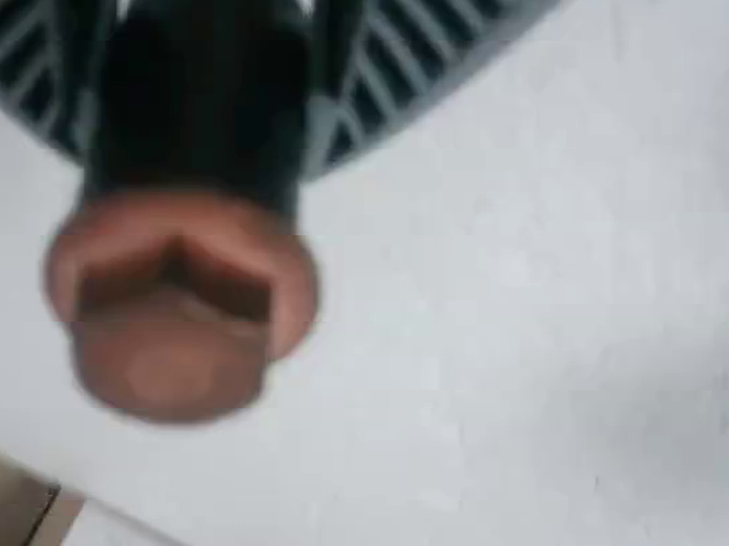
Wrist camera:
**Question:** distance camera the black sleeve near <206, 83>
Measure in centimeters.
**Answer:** 11.0 centimeters

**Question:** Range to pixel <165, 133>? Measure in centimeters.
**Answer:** 10.6 centimeters

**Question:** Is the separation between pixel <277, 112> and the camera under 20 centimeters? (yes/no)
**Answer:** yes

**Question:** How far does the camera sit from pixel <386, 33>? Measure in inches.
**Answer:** 4.0 inches

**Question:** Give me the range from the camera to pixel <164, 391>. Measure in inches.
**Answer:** 3.9 inches

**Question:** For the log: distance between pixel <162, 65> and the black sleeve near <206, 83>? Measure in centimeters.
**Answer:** 0.8 centimeters

